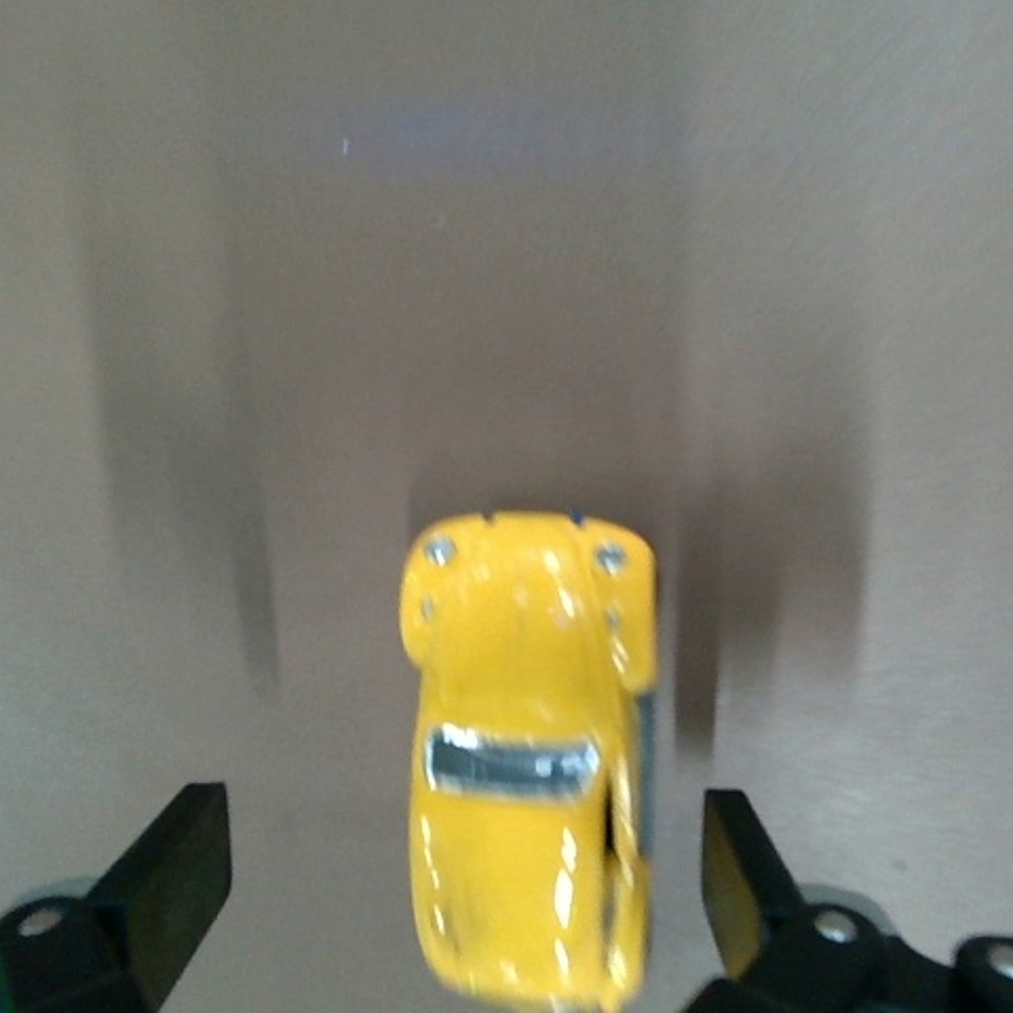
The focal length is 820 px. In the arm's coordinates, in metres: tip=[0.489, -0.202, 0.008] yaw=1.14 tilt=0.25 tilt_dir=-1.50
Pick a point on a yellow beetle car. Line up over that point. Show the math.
Yellow beetle car: pixel (528, 610)
Going straight down, the gripper lands at: (472, 807)
Offset right in the picture ≈ 0.015 m
Offset up in the picture ≈ 0.049 m
Picture right, in the arm's axes = (cos(yaw), sin(yaw)) = (cos(1.14), sin(1.14)) = (0.418, 0.909)
Picture up, in the arm's axes = (-sin(yaw), cos(yaw)) = (-0.909, 0.418)
Move = offset right * picture right + offset up * picture up = 0.015 * (0.418, 0.909) + 0.049 * (-0.909, 0.418) = (-0.038, 0.034) m
Goal = tip + move = (0.489, -0.202) + (-0.038, 0.034) = (0.451, -0.168) m
Length of the move = sqrt((-0.038)^2 + 0.034^2) = 0.051 m
Lined up before the move (within 0.02 m)? 0.051 >= 0.02, so no
